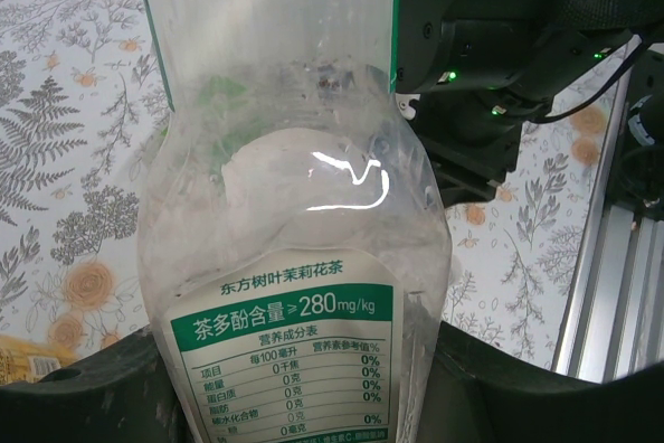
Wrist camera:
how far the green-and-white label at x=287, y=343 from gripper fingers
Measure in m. About 0.071 m from the green-and-white label at x=287, y=343.
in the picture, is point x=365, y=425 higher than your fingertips No.
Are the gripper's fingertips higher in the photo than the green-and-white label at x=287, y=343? Yes.
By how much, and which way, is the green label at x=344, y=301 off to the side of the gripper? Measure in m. 0.007 m right, more or less.
